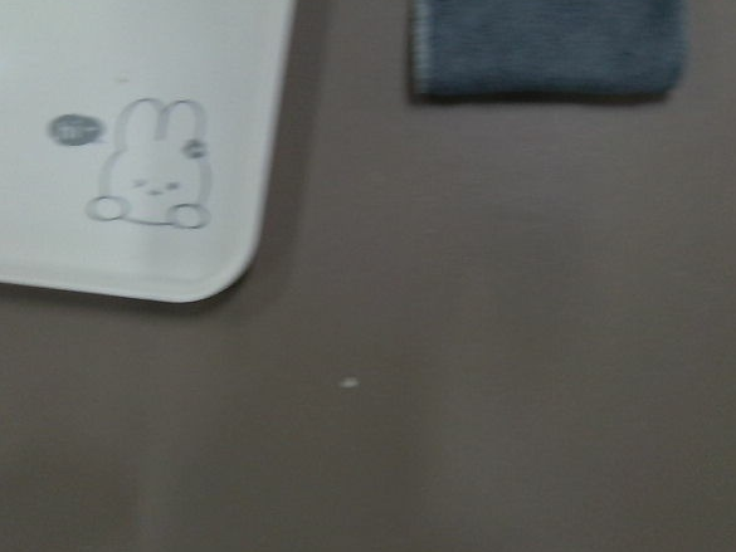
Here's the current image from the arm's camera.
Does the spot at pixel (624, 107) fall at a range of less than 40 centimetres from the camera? Yes.
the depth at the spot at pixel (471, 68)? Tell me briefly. The camera is 26.9 centimetres from the spot at pixel (471, 68).
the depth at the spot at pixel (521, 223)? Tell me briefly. 27.5 centimetres.
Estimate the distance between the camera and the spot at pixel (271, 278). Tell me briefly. Depth: 28.2 centimetres.
